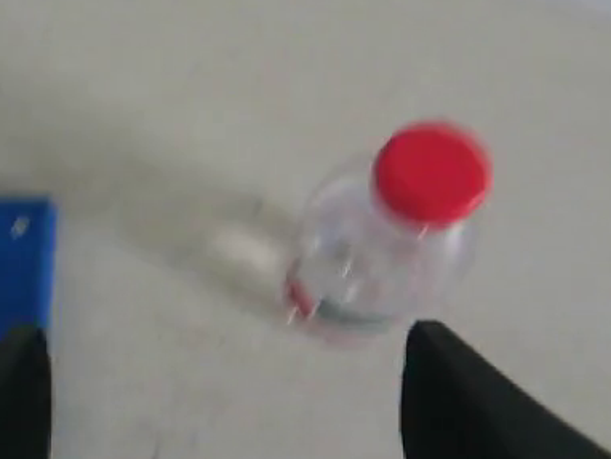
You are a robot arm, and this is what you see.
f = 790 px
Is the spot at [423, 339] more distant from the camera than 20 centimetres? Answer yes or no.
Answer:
No.
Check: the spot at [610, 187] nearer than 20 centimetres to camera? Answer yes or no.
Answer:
No.
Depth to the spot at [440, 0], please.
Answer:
51.7 centimetres.
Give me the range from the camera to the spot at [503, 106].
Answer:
49.3 centimetres.
